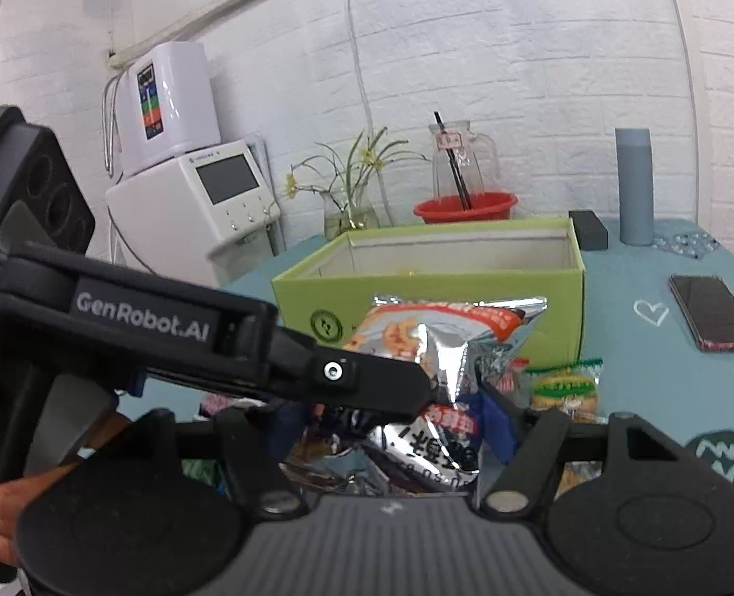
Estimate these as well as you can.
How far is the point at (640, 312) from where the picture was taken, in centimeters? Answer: 33.4 centimetres
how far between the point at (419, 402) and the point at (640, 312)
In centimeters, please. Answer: 34.7 centimetres
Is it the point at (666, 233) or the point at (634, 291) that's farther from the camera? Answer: The point at (666, 233)
